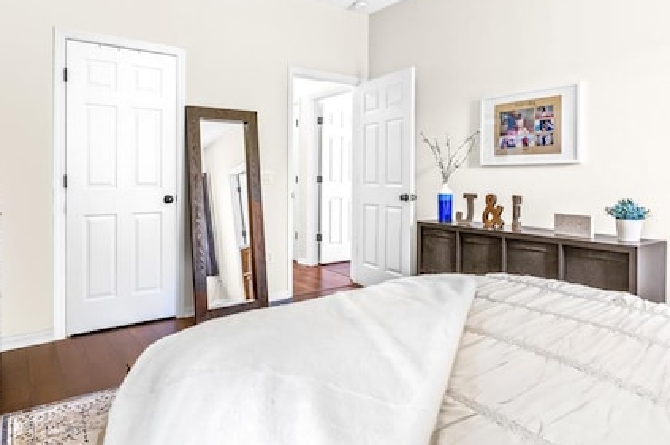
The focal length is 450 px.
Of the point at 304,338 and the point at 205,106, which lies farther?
the point at 205,106

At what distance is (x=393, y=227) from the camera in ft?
13.7

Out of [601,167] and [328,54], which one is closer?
[601,167]

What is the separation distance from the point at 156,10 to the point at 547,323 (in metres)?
3.40

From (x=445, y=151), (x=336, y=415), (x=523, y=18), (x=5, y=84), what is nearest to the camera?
(x=336, y=415)

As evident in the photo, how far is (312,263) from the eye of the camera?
5.82 m

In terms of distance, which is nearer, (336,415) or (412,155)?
(336,415)

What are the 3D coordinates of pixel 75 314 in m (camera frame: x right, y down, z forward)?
(-1.86, 0.65, 3.13)

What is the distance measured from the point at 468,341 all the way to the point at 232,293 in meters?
2.76

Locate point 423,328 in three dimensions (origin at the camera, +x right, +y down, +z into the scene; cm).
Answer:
(20, 24, 107)

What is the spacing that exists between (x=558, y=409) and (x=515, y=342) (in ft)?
1.09

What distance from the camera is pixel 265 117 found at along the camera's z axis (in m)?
3.97

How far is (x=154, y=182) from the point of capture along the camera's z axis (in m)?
3.42

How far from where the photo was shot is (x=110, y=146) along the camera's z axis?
10.5 ft

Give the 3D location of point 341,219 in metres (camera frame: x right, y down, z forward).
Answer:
(0.07, -0.05, 6.03)

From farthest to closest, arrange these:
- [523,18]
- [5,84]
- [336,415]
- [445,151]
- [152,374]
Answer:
[445,151]
[523,18]
[5,84]
[152,374]
[336,415]

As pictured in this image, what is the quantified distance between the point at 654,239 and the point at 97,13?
3.95m

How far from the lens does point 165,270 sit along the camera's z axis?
3525 mm

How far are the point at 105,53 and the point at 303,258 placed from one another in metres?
3.55

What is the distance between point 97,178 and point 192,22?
1458mm

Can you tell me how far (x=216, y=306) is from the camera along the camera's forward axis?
3.59 m

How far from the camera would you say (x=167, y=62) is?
134 inches

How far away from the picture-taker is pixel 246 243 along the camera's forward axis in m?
3.79
